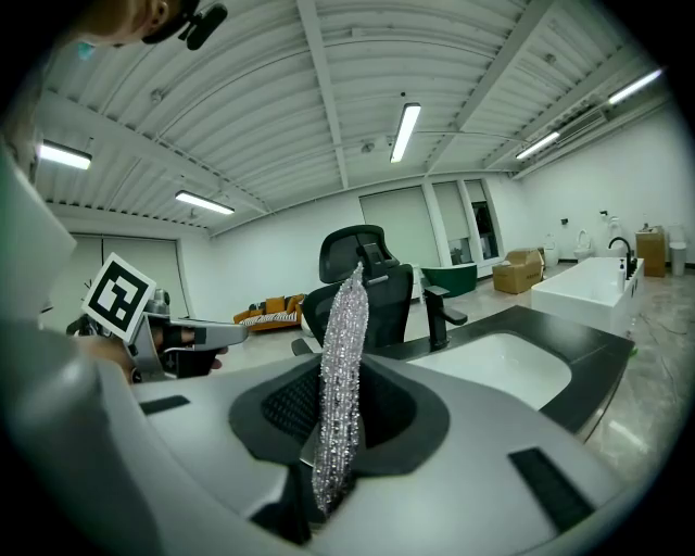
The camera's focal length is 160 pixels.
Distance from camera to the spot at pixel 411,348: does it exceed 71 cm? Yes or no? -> No
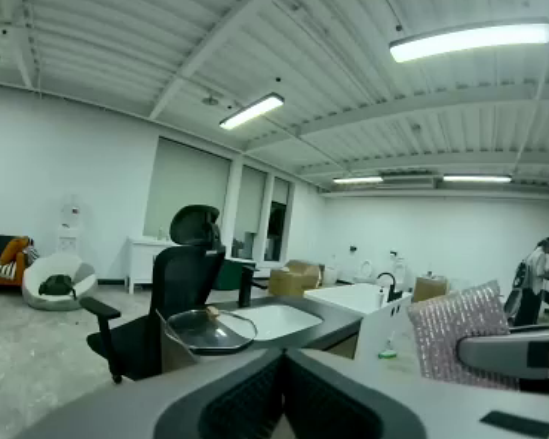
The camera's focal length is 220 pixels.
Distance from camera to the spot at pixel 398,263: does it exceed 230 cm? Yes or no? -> Yes
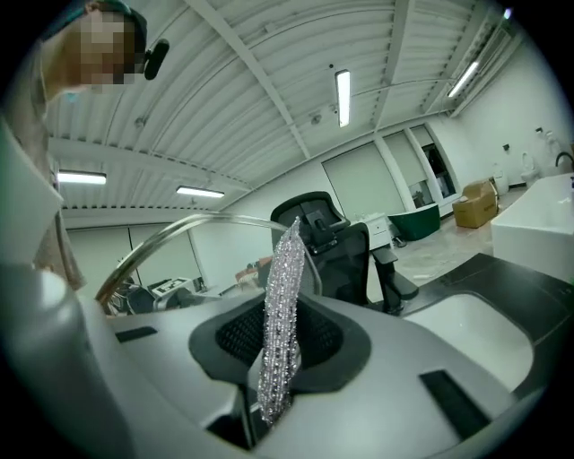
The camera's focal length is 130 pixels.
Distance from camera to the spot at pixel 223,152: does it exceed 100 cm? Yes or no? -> Yes
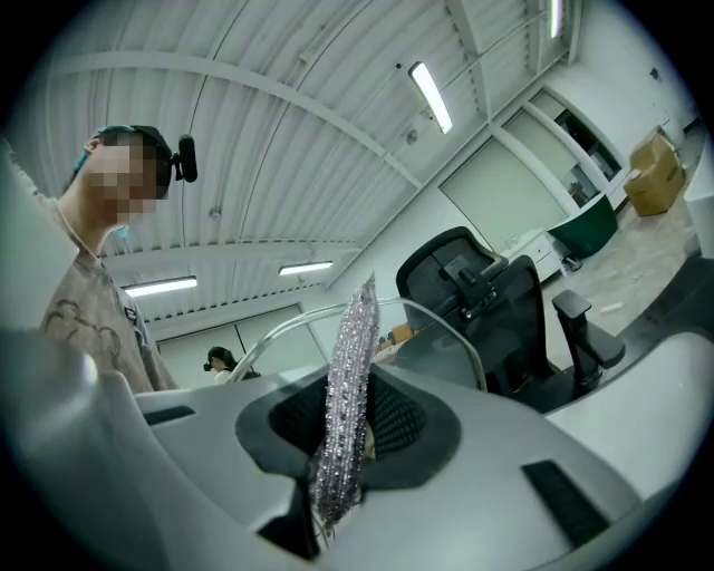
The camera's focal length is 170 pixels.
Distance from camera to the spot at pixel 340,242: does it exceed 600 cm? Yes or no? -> No
